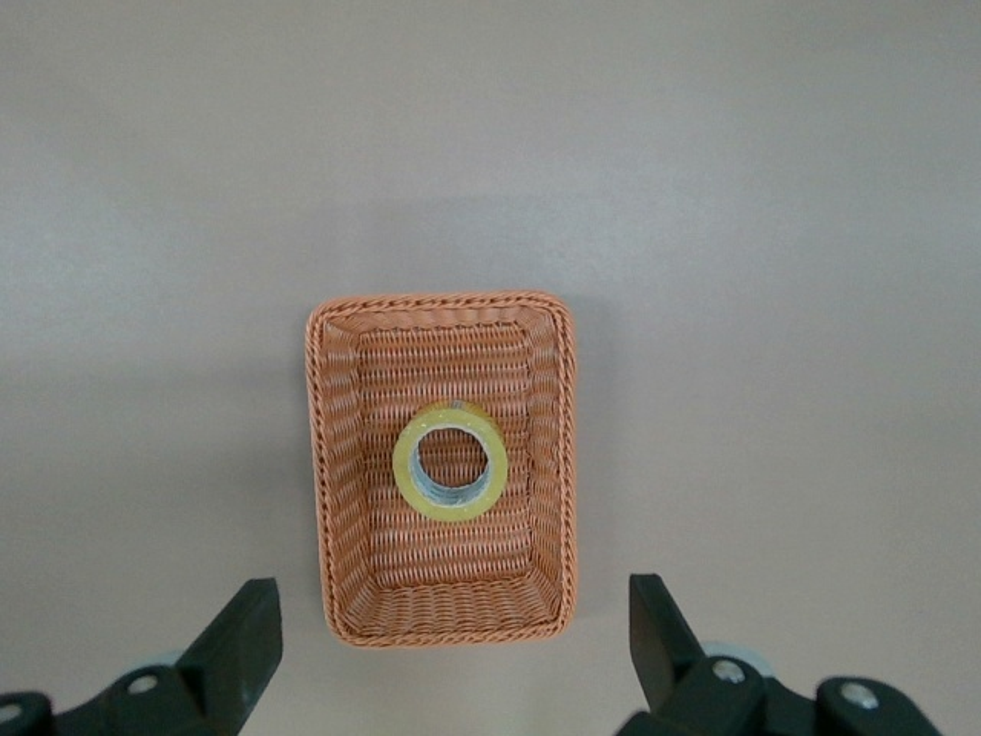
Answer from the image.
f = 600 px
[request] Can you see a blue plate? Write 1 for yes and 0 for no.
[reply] 0
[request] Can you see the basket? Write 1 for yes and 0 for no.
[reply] 1
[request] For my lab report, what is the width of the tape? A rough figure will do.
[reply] 11 centimetres.
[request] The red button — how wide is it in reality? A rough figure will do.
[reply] No red button in view, so I can't say.
